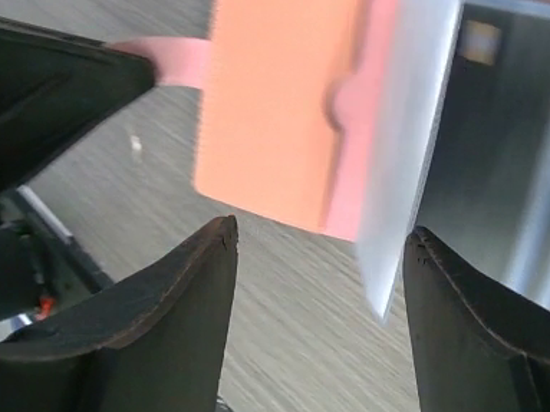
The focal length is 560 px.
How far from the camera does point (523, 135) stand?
0.545ft

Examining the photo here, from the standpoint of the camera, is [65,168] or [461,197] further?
[65,168]

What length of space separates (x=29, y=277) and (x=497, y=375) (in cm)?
38.7

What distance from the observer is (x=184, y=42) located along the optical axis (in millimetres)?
244

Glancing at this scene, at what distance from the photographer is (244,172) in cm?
22.5

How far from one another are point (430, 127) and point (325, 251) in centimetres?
10.3

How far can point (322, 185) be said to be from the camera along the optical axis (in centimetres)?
21.1

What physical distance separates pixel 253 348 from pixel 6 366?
0.25m

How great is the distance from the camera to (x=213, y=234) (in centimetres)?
13.0

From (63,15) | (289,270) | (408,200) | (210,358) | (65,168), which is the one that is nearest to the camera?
(210,358)

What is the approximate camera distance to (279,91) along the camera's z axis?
20.8 cm

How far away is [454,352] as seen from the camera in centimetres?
8.8

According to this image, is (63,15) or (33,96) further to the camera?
(63,15)

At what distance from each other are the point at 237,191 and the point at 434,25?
0.11 metres

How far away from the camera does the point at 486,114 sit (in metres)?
0.17

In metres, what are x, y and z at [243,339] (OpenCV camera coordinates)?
(-0.015, 0.067, 0.290)

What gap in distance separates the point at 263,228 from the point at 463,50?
0.13m

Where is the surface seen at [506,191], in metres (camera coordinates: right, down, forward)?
(0.074, -0.004, 0.174)

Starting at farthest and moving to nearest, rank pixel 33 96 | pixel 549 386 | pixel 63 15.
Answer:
pixel 63 15
pixel 33 96
pixel 549 386

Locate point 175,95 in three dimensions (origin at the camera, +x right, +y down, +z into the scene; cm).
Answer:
(-4.9, -5.6, 28.5)

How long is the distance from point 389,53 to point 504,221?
6.8cm

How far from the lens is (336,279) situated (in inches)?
9.33

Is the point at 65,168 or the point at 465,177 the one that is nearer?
the point at 465,177
